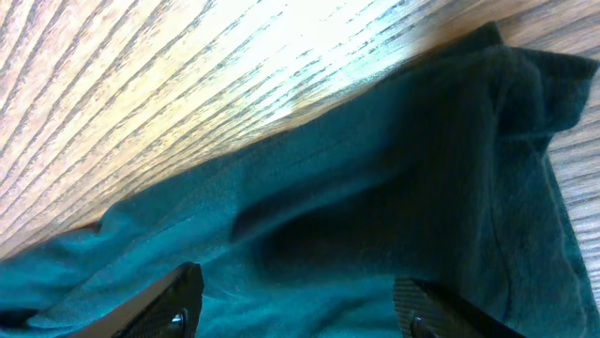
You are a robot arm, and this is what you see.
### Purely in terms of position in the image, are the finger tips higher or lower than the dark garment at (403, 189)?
lower

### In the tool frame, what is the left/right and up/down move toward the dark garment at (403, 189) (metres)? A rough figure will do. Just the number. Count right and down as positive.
0.04, -0.02

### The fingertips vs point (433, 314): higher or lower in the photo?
higher

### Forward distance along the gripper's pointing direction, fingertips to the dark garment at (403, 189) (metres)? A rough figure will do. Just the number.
0.03

